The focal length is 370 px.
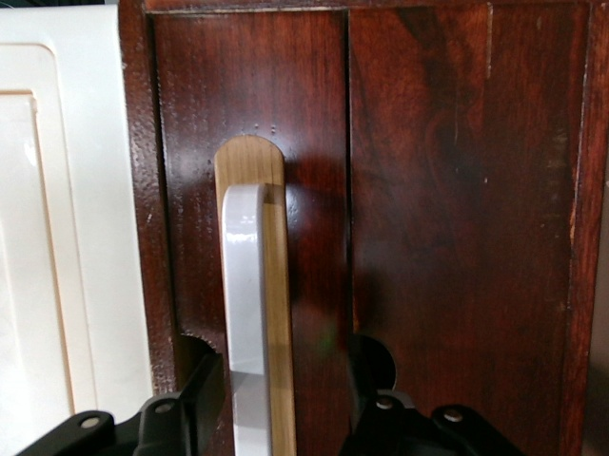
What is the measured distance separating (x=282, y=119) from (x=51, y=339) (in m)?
0.149

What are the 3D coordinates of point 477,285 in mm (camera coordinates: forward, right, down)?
(165, 76, 23)

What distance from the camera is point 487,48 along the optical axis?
0.149 metres

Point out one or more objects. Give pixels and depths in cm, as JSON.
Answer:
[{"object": "handle", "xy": [245, 313], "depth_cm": 13.6}]

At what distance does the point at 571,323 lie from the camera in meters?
0.167

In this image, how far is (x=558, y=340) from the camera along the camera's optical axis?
168 mm

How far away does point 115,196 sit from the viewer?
0.532ft

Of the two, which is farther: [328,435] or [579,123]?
[328,435]

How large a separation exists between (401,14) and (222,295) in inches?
5.55

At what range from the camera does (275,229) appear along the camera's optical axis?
0.158 meters

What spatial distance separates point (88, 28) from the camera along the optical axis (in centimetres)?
15.2

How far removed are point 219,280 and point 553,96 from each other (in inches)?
6.40

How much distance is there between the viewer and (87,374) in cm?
17.6

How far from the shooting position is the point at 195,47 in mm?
151

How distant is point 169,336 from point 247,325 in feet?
0.188

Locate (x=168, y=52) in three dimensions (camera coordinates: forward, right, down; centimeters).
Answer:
(15.2, -5.7, -7.5)

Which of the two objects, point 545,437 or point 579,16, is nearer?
point 579,16
